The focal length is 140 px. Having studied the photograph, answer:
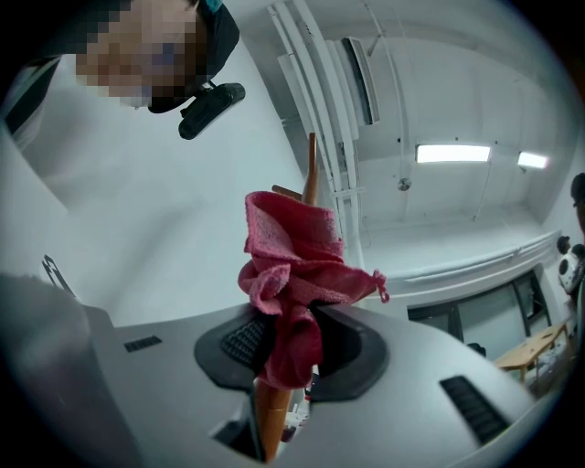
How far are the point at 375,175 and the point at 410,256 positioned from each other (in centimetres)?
126.6

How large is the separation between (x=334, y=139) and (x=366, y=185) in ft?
3.30

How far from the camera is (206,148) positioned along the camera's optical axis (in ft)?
1.22

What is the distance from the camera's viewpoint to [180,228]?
294 mm

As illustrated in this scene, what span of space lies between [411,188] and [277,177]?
207.0 cm

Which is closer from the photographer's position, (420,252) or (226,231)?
(226,231)

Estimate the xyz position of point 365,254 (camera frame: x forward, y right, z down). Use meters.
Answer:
(1.923, 1.095, 0.310)

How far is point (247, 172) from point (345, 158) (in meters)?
1.08

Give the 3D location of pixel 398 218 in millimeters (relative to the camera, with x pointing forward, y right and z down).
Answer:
(2036, 1825, -276)

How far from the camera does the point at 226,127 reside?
45.3 cm

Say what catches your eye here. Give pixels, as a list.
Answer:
- pole [311,173]
- cloth [292,265]

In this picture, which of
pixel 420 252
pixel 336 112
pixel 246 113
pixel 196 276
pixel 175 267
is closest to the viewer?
pixel 175 267

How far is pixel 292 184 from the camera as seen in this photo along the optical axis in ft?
3.55

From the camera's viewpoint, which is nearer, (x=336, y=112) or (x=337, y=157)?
(x=336, y=112)

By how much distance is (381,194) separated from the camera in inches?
72.54

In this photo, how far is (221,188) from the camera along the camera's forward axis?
433mm

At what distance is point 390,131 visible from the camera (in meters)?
1.25

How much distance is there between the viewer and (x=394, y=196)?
180.0 cm
